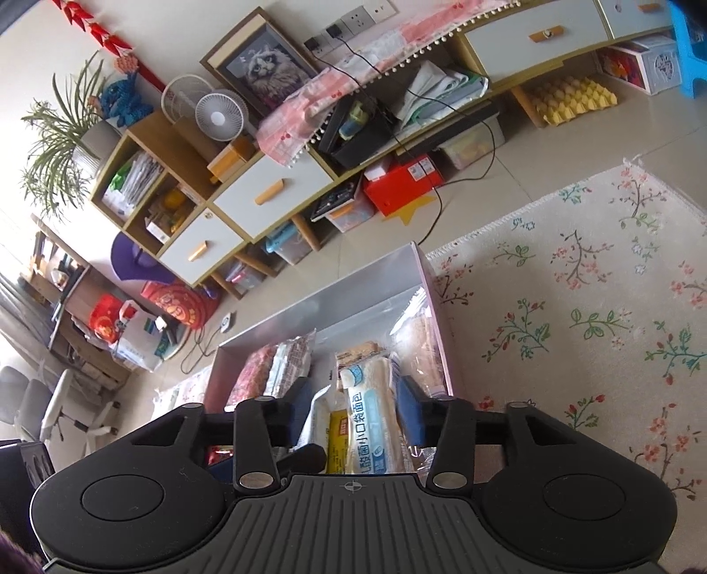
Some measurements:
Q: From the camera, how far is the floral cloth at (x=575, y=309)?
A) 0.176 meters
B) 0.288 meters
A: A)
Q: Which is the more distant of pixel (x=505, y=306) and pixel (x=434, y=88)?
A) pixel (x=434, y=88)
B) pixel (x=505, y=306)
A: A)
Q: So how far away from us is pixel (x=118, y=79) in this picture?
A) 0.736 meters
B) 1.269 meters
A: A)
